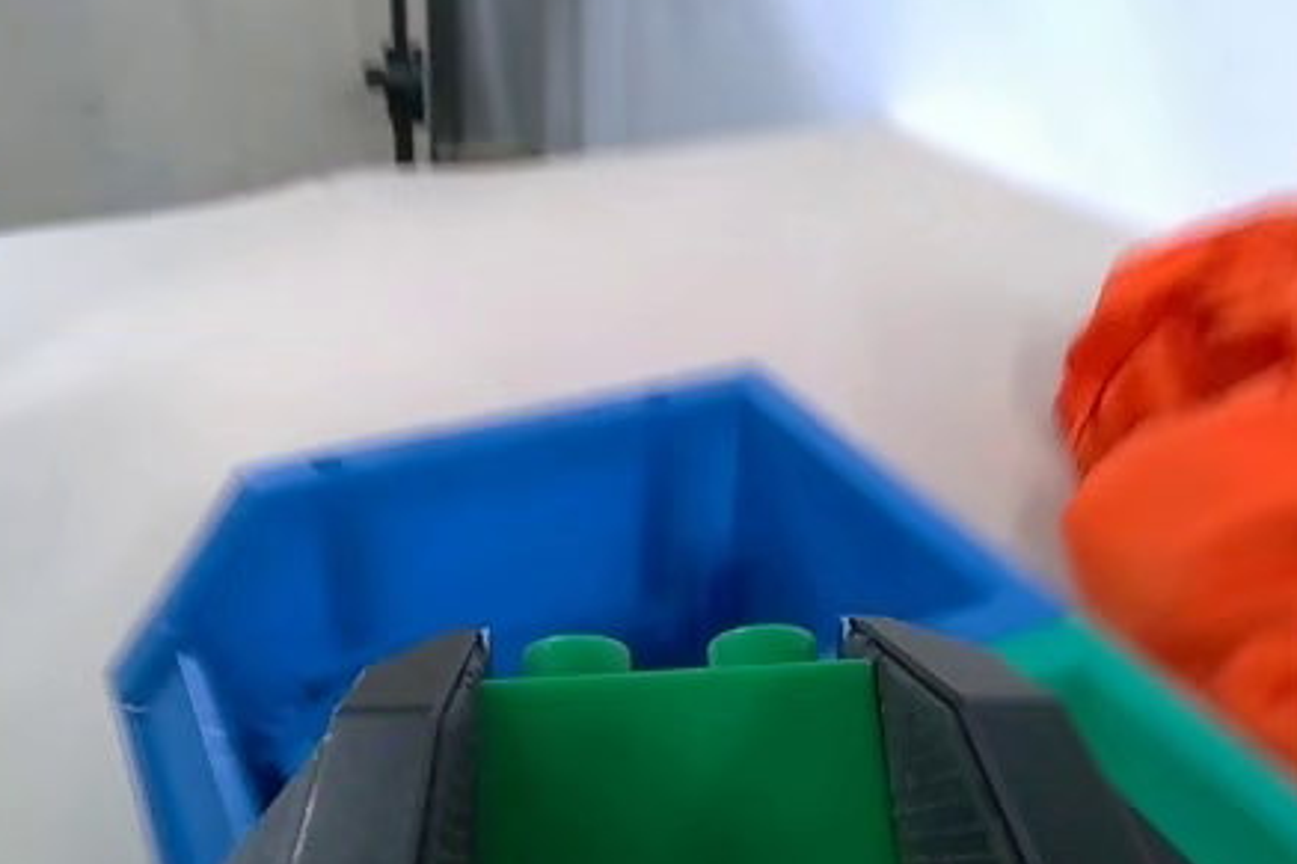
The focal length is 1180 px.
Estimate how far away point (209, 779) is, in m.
0.237
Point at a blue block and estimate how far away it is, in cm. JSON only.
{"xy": [669, 518], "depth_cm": 31.7}
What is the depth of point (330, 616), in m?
0.280
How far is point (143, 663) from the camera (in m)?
0.260
